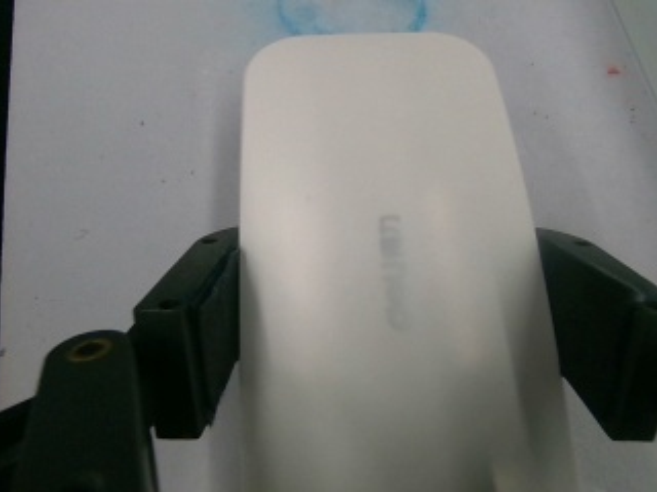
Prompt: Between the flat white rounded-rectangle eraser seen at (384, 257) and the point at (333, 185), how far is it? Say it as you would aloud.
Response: two centimetres

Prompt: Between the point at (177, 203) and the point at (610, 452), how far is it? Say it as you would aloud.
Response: thirteen centimetres

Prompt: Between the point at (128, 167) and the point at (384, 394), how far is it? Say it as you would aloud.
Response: ten centimetres

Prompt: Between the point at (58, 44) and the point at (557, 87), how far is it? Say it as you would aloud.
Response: sixteen centimetres

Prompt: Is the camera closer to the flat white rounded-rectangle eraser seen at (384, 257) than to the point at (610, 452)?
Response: yep

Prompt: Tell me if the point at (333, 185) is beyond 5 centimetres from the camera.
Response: yep

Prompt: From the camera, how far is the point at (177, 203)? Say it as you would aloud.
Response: thirteen centimetres

